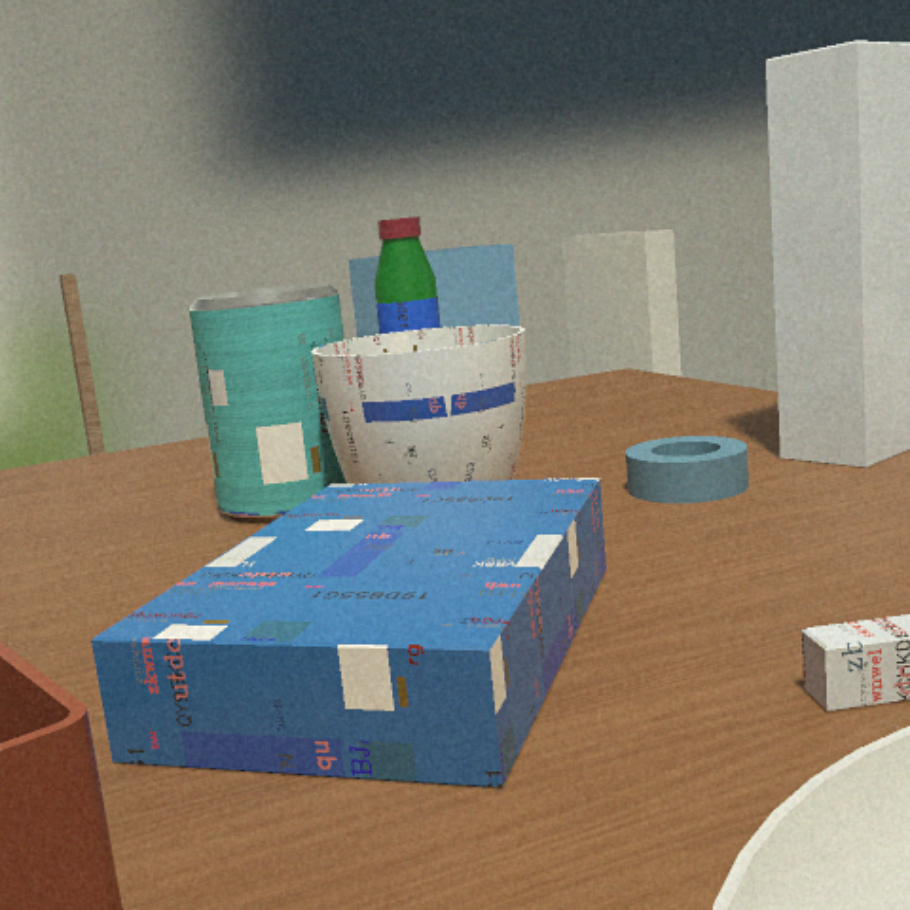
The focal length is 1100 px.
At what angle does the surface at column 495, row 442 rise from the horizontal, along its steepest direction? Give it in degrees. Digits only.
79

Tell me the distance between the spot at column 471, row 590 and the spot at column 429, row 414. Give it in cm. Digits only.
17.0

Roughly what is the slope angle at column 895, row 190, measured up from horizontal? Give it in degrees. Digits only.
90

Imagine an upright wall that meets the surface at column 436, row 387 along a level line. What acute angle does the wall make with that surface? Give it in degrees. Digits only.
4

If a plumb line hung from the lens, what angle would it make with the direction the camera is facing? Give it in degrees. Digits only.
78

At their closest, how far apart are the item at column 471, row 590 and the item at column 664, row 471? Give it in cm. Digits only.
9.5

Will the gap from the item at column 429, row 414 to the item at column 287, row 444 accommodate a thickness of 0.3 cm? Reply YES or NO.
YES.

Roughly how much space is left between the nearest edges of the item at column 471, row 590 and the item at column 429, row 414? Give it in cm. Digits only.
3.4

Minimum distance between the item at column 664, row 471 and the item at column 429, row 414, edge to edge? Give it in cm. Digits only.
5.1

